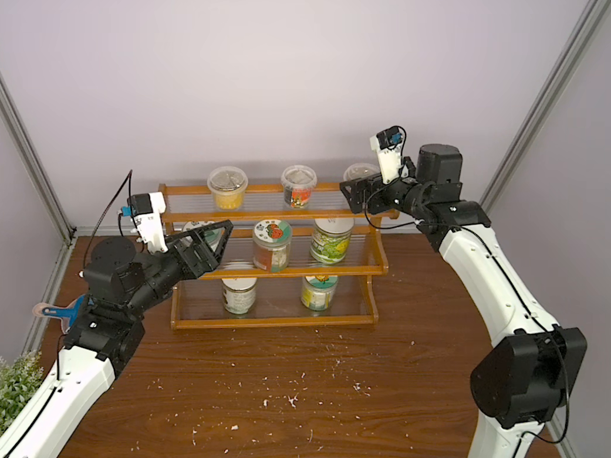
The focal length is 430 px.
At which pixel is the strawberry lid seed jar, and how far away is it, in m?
(272, 237), 0.888 m
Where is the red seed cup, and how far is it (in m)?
(298, 180), 0.841 m
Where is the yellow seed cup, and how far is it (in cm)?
(227, 183), 83.7 cm
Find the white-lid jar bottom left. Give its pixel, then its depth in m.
(239, 292), 0.968 m
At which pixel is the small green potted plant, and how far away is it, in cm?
(10, 382), 75.7 cm
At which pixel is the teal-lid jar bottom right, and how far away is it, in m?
(317, 293), 0.997 m
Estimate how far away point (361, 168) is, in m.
0.862
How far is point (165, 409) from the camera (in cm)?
90.7
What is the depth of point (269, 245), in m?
0.889
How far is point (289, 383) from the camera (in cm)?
93.7
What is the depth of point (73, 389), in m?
0.487
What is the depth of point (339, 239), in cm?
89.8
